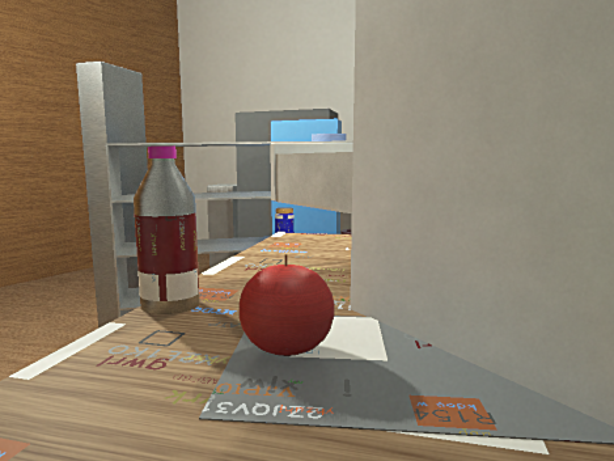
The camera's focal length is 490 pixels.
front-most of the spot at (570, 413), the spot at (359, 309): The spot at (570, 413).
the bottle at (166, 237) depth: 52 centimeters.
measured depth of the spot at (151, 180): 52 centimeters.
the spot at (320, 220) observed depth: 209 centimeters.
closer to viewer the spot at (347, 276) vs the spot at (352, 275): The spot at (352, 275).
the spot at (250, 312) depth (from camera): 39 centimeters.
